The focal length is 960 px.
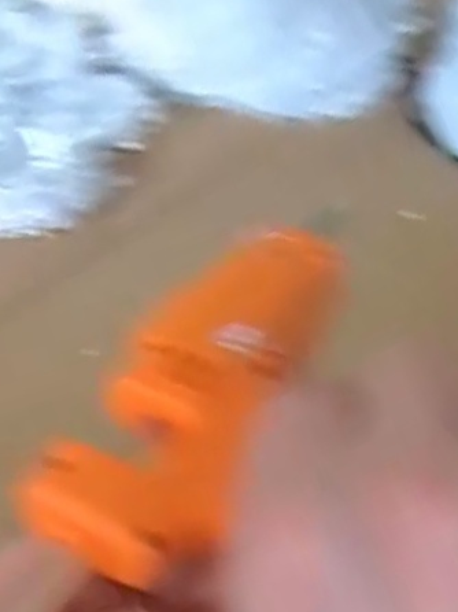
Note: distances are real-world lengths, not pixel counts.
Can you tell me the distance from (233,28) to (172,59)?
2.11 inches

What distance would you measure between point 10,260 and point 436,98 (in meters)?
0.229

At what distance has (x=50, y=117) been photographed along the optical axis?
531mm

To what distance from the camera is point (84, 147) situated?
0.506 m

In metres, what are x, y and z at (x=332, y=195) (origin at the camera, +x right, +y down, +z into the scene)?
(0.054, -0.056, 0.499)

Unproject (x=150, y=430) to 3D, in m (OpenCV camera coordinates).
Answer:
(-0.019, 0.030, 0.233)

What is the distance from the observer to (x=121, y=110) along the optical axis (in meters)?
0.530

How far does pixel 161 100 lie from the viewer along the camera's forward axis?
55.7cm

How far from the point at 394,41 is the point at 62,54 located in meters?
0.197

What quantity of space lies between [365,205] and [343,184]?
2.5cm

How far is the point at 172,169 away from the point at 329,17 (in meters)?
0.114

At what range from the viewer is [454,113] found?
0.482 m

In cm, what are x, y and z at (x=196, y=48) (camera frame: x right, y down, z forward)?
(-1.8, -15.0, 58.9)

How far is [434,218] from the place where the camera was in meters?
0.456

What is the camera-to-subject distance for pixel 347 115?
0.547 meters

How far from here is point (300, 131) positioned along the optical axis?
1.790 feet

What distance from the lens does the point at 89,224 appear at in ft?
1.587

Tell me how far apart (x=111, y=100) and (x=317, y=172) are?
0.117 meters
